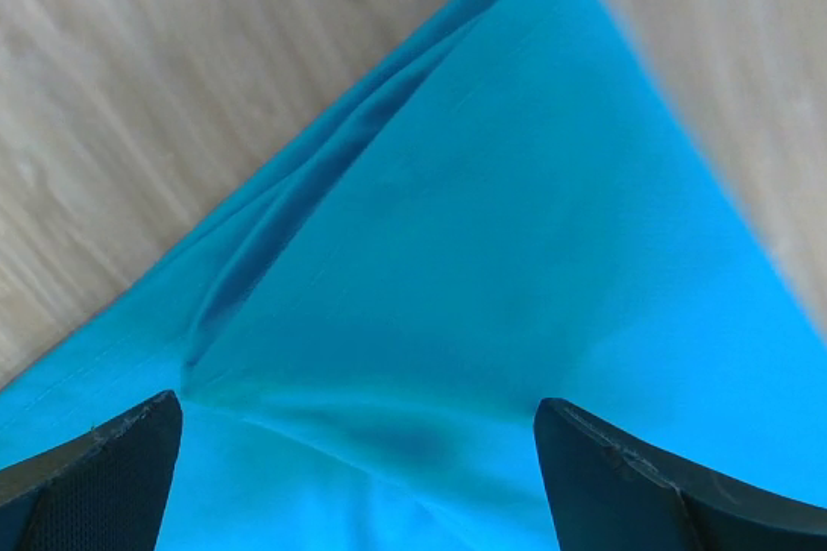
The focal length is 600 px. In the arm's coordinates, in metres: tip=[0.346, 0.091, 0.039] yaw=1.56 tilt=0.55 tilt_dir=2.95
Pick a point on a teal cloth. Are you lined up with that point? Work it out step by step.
Teal cloth: pixel (498, 231)
Where the gripper would land: (355, 380)
Error right in the image ≈ 0.039 m
Error up in the image ≈ 0.041 m
Image right, in the arm's axes = (cos(yaw), sin(yaw)) = (cos(1.56), sin(1.56)) = (0.011, 1.000)
Image up, in the arm's axes = (-sin(yaw), cos(yaw)) = (-1.000, 0.011)
Move = error right * image right + error up * image up = 0.039 * (0.011, 1.000) + 0.041 * (-1.000, 0.011) = (-0.041, 0.039) m
Target = tip + move = (0.346, 0.091) + (-0.041, 0.039) = (0.305, 0.130) m
Distance to move = sqrt((-0.041)^2 + 0.039^2) = 0.057 m
Lined up (within 0.02 m)? 0.057 >= 0.02, so no
